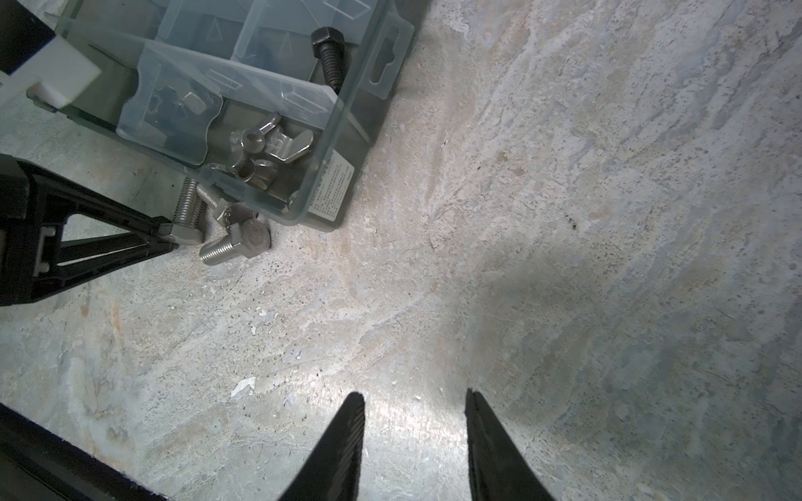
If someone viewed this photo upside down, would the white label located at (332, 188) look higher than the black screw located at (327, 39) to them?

Yes

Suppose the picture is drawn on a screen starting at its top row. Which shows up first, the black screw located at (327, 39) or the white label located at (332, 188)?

The black screw

